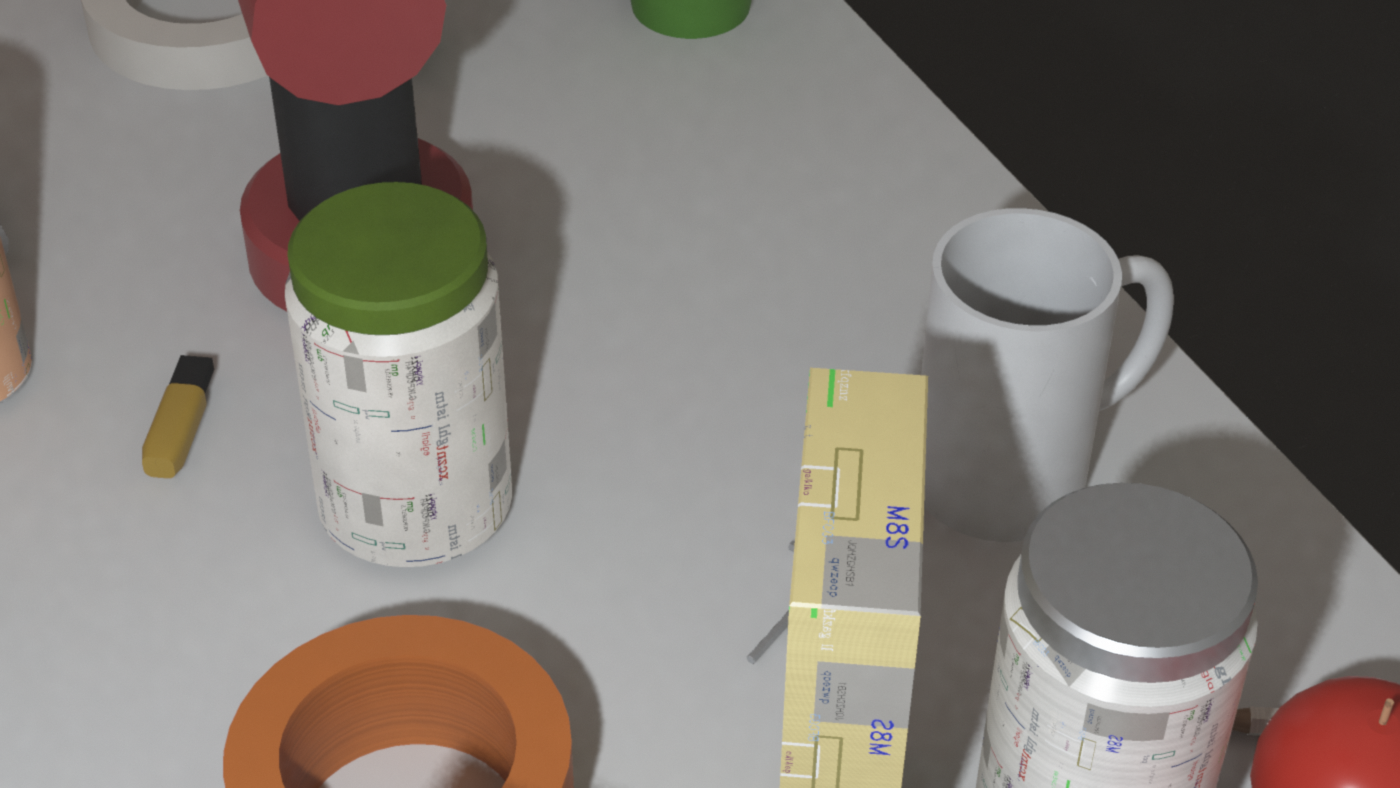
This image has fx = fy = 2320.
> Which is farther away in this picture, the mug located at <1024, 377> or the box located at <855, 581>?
mug
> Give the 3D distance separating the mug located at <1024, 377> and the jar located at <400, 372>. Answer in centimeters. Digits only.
21.8
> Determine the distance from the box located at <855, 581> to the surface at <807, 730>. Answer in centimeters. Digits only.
5.5
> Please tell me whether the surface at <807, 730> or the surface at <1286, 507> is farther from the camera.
surface at <1286, 507>
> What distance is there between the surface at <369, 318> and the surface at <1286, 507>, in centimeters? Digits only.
36.1
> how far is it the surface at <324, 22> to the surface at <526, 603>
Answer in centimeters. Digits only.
22.8
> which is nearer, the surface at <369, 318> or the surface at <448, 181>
surface at <369, 318>
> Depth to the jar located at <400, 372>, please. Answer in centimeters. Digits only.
78.8
